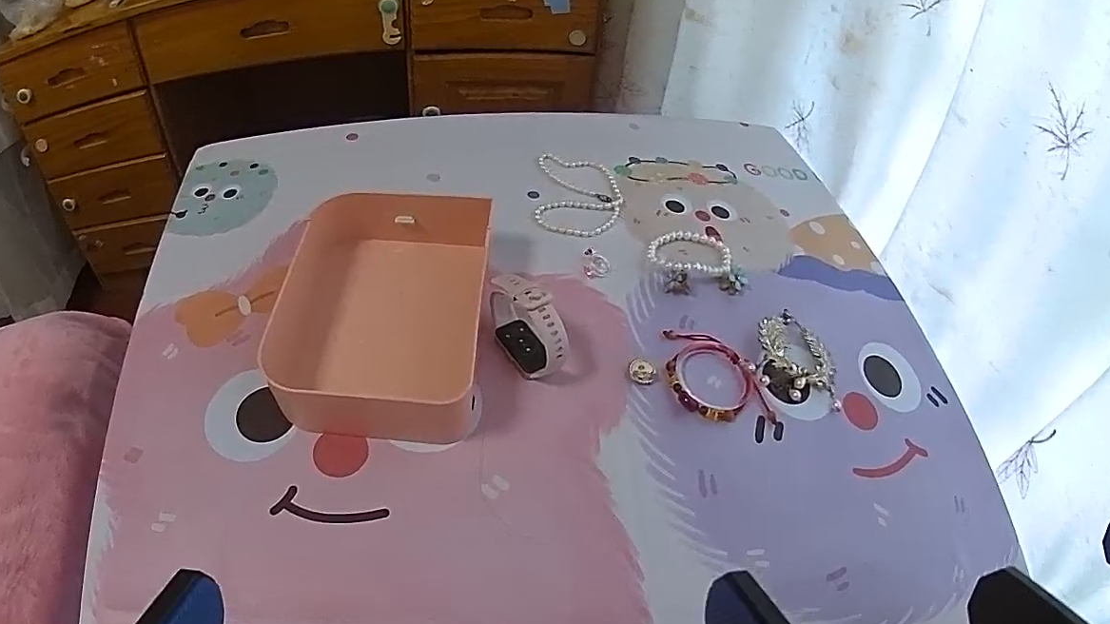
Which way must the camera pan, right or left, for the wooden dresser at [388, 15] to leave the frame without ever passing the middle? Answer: right
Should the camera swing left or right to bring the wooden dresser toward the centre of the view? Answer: left
